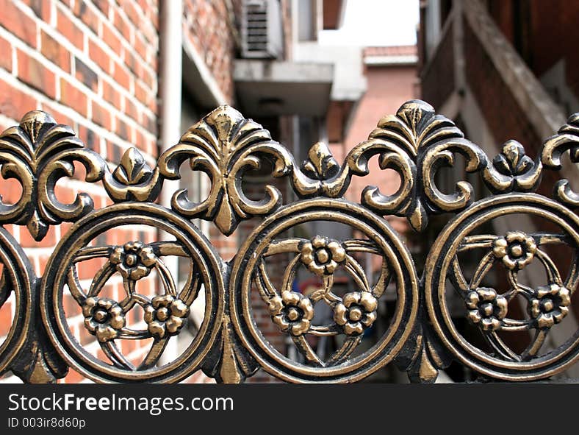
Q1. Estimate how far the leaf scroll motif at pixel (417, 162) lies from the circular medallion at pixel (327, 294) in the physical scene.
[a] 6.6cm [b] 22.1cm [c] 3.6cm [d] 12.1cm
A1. [d] 12.1cm

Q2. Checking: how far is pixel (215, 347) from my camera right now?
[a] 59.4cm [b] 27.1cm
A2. [a] 59.4cm

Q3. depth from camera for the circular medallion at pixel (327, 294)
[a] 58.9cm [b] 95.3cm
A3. [a] 58.9cm

